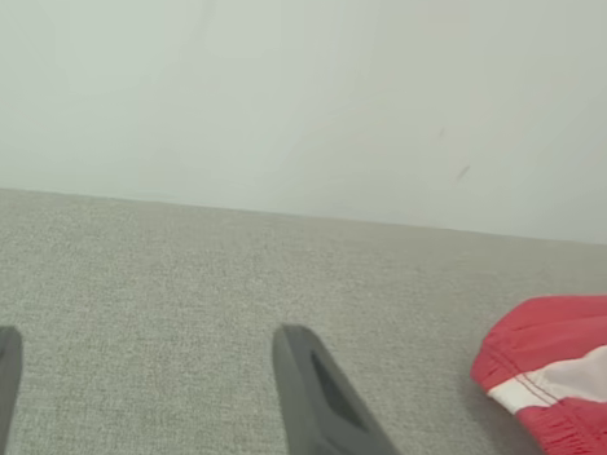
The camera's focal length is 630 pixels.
estimated depth of the spot at pixel (567, 348) (m):
0.282
farther item, the spot at pixel (62, 423) vs the spot at pixel (205, 132):
spot at pixel (205, 132)
measured depth of the spot at pixel (568, 61) (m):
0.660
